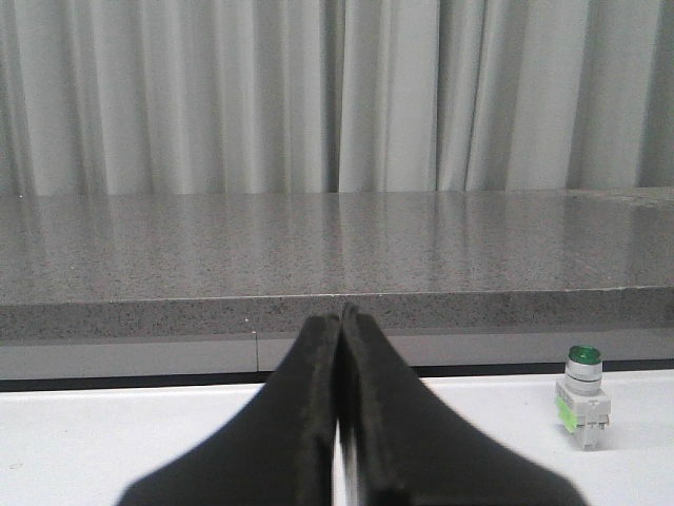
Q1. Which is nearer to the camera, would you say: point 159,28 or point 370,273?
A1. point 370,273

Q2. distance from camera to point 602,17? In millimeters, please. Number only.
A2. 1126

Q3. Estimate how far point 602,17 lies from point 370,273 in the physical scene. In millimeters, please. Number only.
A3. 917

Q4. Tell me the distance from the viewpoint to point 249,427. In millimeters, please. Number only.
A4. 73

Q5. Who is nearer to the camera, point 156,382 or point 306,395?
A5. point 306,395

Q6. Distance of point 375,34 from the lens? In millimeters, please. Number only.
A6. 1079

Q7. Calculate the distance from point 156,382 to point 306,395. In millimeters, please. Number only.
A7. 513

